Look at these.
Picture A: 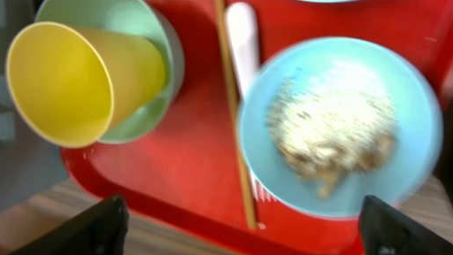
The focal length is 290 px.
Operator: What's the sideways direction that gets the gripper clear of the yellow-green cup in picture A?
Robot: right
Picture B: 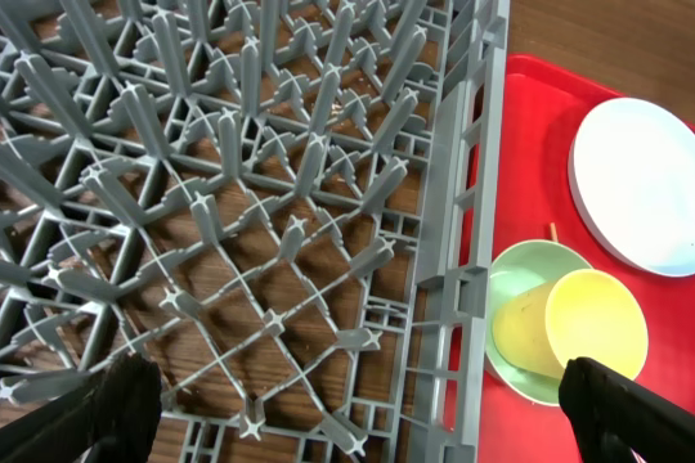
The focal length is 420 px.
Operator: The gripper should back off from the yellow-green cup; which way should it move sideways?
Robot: left
